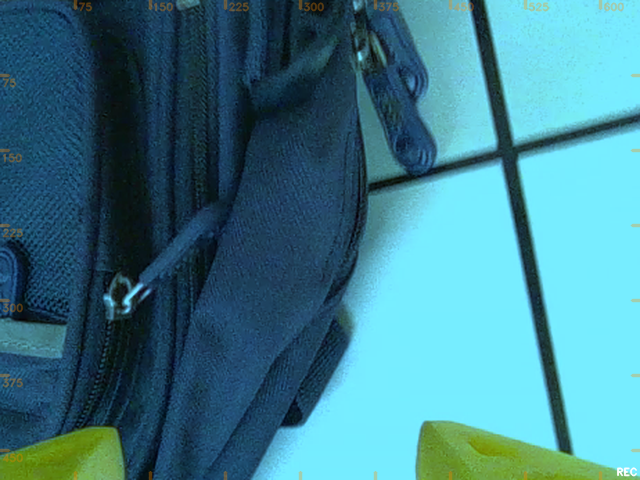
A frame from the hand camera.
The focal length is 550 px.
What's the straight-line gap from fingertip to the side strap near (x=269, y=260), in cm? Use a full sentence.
The gap between the jaw tips and the side strap near (x=269, y=260) is about 5.7 centimeters.
